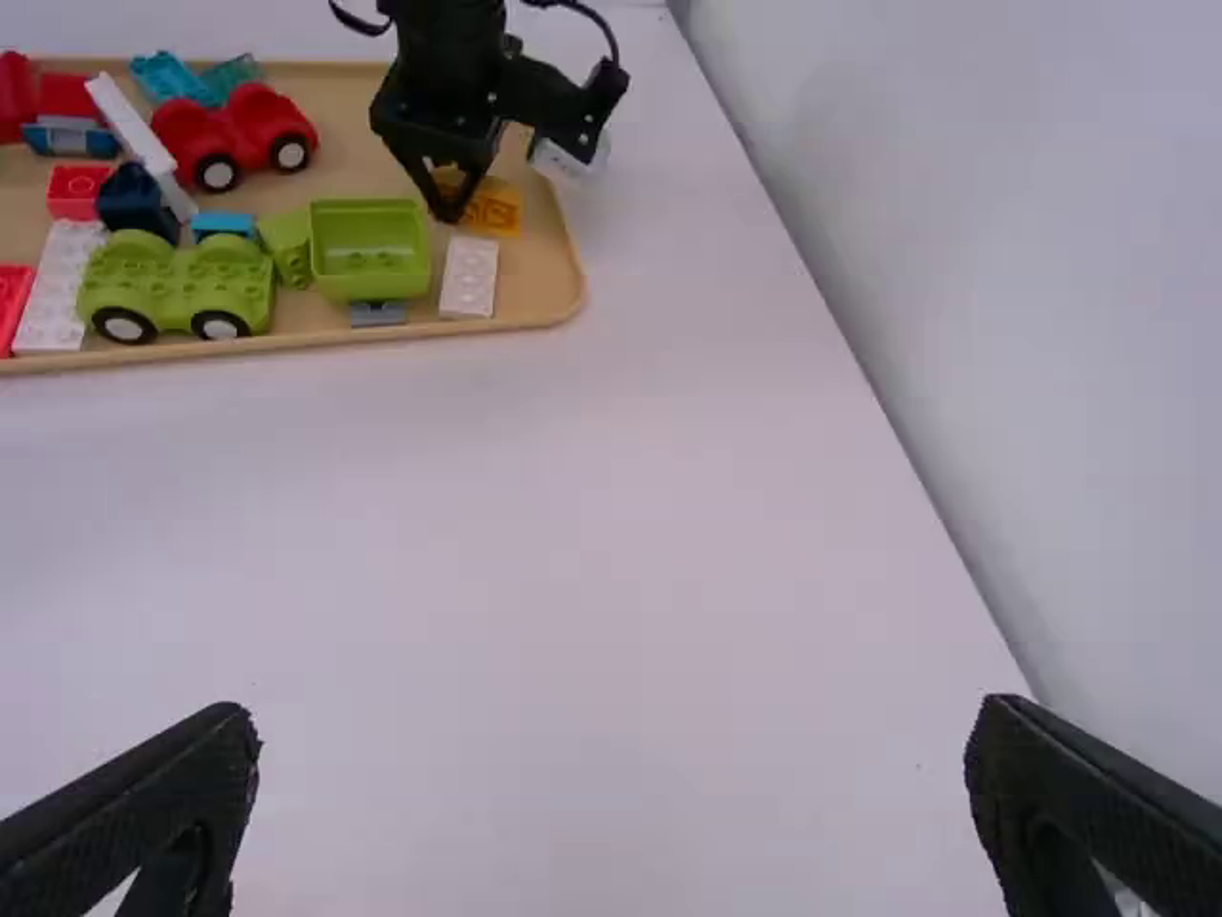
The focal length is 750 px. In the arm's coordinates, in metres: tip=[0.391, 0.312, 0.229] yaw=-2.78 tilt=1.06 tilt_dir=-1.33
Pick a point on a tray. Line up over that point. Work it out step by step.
Tray: at (541, 285)
Spot straight below the gripper: (491, 899)
Error right in the picture ≈ 0.001 m
Error up in the picture ≈ 0.351 m
Picture right, in the arm's axes = (cos(yaw), sin(yaw)) = (cos(-2.78), sin(-2.78)) = (-0.935, -0.354)
Picture up, in the arm's axes = (-sin(yaw), cos(yaw)) = (0.354, -0.935)
Move = error right * picture right + error up * picture up = 0.001 * (-0.935, -0.354) + 0.351 * (0.354, -0.935) = (0.123, -0.329) m
Target = tip + move = (0.391, 0.312) + (0.123, -0.329) = (0.514, -0.017) m
Length of the move = sqrt(0.123^2 + (-0.329)^2) = 0.351 m
Lined up before moving (within 0.02 m)? 0.351 >= 0.02, so no
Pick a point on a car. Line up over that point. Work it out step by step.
Car: at (146, 287)
Spot straight below the gripper: (491, 899)
Error right in the picture ≈ -0.213 m
Error up in the picture ≈ 0.283 m
Picture right, in the arm's axes = (cos(yaw), sin(yaw)) = (cos(-2.78), sin(-2.78)) = (-0.935, -0.354)
Picture up, in the arm's axes = (-sin(yaw), cos(yaw)) = (0.354, -0.935)
Move = error right * picture right + error up * picture up = -0.213 * (-0.935, -0.354) + 0.283 * (0.354, -0.935) = (0.299, -0.189) m
Target = tip + move = (0.391, 0.312) + (0.299, -0.189) = (0.690, 0.123) m
Length of the move = sqrt(0.299^2 + (-0.189)^2) = 0.354 m
Lined up before moving (within 0.02 m)? 0.354 >= 0.02, so no
